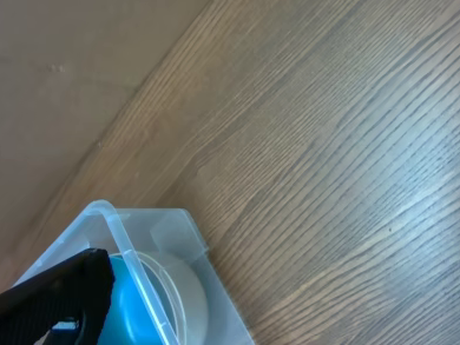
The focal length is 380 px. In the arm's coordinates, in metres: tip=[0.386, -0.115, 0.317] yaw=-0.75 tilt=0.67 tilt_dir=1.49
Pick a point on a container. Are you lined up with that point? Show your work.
Container: pixel (153, 234)
Where the gripper would land if lowered vertically: (429, 189)
Offset right in the image ~ -0.334 m
Offset up in the image ~ -0.069 m
Image right, in the arm's axes = (cos(yaw), sin(yaw)) = (cos(-0.75), sin(-0.75)) = (0.732, -0.682)
Image up, in the arm's axes = (-sin(yaw), cos(yaw)) = (0.682, 0.732)
Move = offset right * image right + offset up * image up = -0.334 * (0.732, -0.682) + (-0.069) * (0.682, 0.732) = (-0.292, 0.177) m
New position = tip + move = (0.386, -0.115) + (-0.292, 0.177) = (0.094, 0.062) m
Distance to move = sqrt((-0.292)**2 + 0.177**2) = 0.341 m
Lined up (within 0.02 m)? 0.341 >= 0.02, so no
